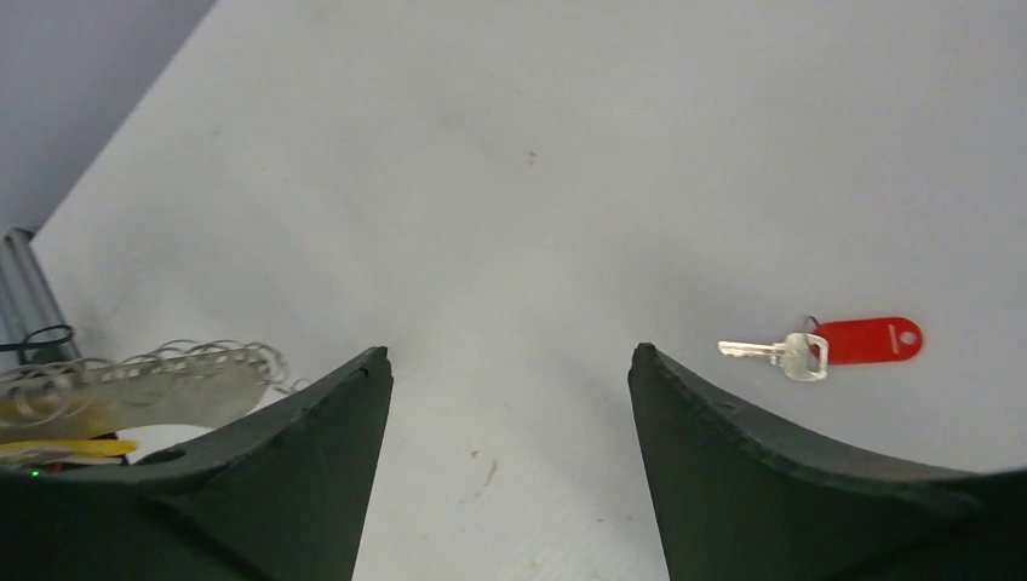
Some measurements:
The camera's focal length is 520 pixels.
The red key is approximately 2 centimetres in width.
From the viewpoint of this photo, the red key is 26 centimetres away.
